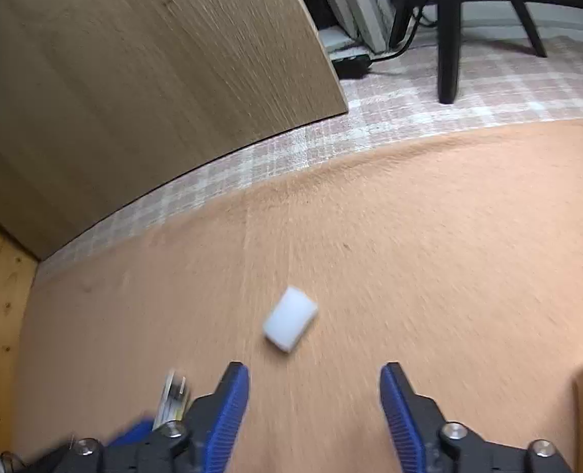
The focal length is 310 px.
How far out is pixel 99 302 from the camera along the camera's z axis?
27.9cm

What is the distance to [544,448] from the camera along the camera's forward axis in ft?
0.162

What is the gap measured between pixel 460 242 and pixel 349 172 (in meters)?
0.088

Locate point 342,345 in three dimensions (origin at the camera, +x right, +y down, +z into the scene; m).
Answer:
(0.026, 0.056, 0.154)

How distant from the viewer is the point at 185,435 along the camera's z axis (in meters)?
0.068

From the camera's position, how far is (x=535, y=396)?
9.8cm

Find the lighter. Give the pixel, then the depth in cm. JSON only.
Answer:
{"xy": [174, 396], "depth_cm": 17.5}

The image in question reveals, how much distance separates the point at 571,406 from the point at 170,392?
0.231m

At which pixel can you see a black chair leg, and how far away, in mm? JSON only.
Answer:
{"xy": [447, 38], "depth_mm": 178}

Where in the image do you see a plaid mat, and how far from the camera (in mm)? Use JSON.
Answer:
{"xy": [464, 104], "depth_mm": 202}

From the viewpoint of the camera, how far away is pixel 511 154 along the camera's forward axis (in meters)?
0.162

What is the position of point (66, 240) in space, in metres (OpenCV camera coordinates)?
(-0.350, -0.010, 0.400)

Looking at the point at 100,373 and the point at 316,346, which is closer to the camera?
the point at 316,346

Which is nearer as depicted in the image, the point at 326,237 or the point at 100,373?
the point at 326,237

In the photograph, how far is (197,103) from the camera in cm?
24.9

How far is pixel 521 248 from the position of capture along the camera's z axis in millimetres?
134

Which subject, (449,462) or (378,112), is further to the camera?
(378,112)

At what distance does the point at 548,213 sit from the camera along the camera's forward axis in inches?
5.31

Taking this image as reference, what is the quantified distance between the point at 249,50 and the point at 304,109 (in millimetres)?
69

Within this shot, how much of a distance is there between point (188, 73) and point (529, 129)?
0.260m
